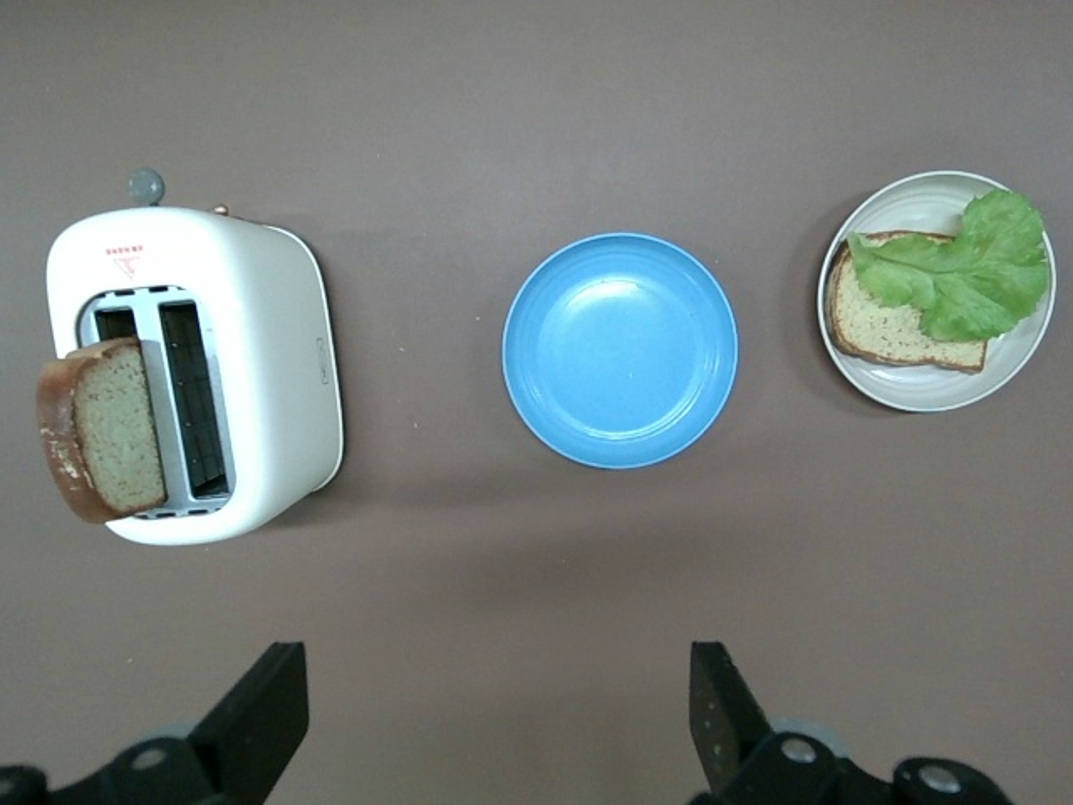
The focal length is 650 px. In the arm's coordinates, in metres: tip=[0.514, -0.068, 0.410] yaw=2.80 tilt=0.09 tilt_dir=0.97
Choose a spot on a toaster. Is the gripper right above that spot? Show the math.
Toaster: at (270, 336)
Going straight down, the gripper lands at: (541, 398)
Error right in the image ≈ -0.180 m
Error up in the image ≈ 0.065 m
Image right, in the arm's axes = (cos(yaw), sin(yaw)) = (cos(2.80), sin(2.80)) = (-0.942, 0.335)
Image up, in the arm's axes = (-sin(yaw), cos(yaw)) = (-0.335, -0.942)
Move = error right * image right + error up * image up = -0.180 * (-0.942, 0.335) + 0.065 * (-0.335, -0.942) = (0.148, -0.122) m
New position = tip + move = (0.514, -0.068) + (0.148, -0.122) = (0.662, -0.190) m
Distance to move = sqrt(0.148^2 + (-0.122)^2) = 0.192 m
Lined up (within 0.02 m)? 0.192 >= 0.02, so no
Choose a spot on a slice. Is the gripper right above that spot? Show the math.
Slice: at (106, 428)
Going straight down, the gripper lands at: (541, 398)
Error right in the image ≈ -0.250 m
Error up in the image ≈ 0.017 m (as if seen from straight overhead; perspective puts the point's pixel below the landing spot)
Image right, in the arm's axes = (cos(yaw), sin(yaw)) = (cos(2.80), sin(2.80)) = (-0.942, 0.335)
Image up, in the arm's axes = (-sin(yaw), cos(yaw)) = (-0.335, -0.942)
Move = error right * image right + error up * image up = -0.250 * (-0.942, 0.335) + 0.017 * (-0.335, -0.942) = (0.230, -0.100) m
New position = tip + move = (0.514, -0.068) + (0.230, -0.100) = (0.744, -0.168) m
Distance to move = sqrt(0.230^2 + (-0.100)^2) = 0.251 m
Lined up (within 0.02 m)? 0.251 >= 0.02, so no
